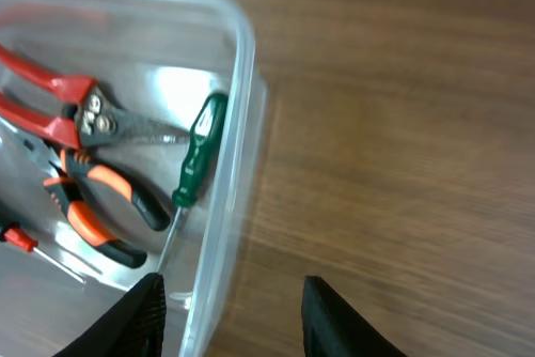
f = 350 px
**Does moving the green handle at [208, 125] rightward, as the camera sees it, eat into the gap between it and the dark tool handle at [80, 166]?**
no

**If a bug swapped left and right in a detector, which object would it wrongly call the right one, the green handle at [208, 125] or the dark tool handle at [80, 166]?**
the dark tool handle

